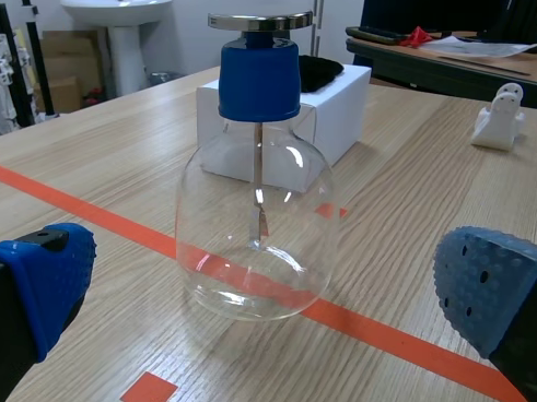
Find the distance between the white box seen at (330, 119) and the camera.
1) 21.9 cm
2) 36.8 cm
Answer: 2
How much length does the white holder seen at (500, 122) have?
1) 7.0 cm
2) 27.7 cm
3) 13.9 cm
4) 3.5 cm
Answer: 1
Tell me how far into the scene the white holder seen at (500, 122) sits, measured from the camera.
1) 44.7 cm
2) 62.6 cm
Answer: 1
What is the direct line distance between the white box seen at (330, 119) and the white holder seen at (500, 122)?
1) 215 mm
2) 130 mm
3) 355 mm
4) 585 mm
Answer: 1
